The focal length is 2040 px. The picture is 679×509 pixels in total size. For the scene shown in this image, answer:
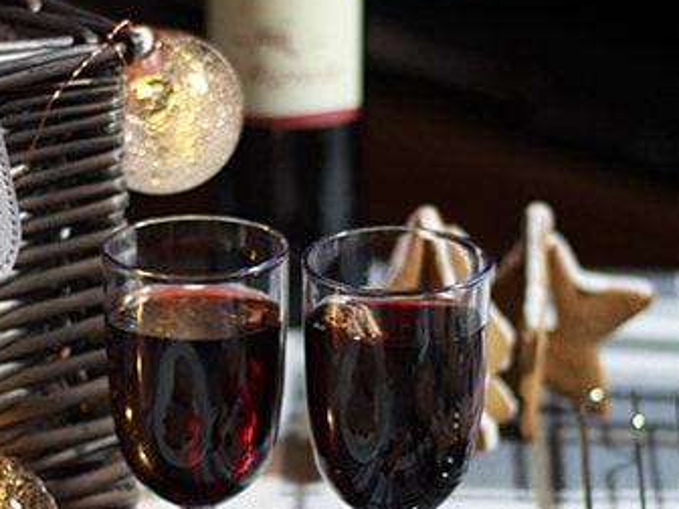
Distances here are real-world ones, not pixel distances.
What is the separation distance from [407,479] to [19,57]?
0.94 feet

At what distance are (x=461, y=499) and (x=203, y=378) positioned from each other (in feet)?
0.77

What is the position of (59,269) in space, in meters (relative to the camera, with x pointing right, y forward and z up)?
(-0.15, 1.07, -0.01)

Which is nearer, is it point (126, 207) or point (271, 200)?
point (126, 207)

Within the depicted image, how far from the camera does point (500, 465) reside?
3.86 ft

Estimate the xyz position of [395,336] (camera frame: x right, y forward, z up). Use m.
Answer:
(0.03, 0.95, -0.04)

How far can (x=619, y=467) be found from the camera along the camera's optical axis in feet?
3.84

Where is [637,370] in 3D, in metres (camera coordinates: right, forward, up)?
(0.19, 1.30, -0.07)

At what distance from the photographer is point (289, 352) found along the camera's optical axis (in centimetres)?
129

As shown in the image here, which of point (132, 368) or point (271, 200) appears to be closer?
point (132, 368)

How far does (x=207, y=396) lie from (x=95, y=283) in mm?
162

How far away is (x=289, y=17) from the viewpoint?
125 cm

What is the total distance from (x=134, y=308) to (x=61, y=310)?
123 mm

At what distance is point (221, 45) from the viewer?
1.29 metres

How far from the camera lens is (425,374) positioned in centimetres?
95

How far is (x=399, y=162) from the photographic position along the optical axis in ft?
8.63

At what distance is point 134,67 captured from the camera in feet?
3.53

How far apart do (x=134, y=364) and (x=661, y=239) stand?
1.48m

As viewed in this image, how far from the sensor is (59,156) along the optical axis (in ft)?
3.50
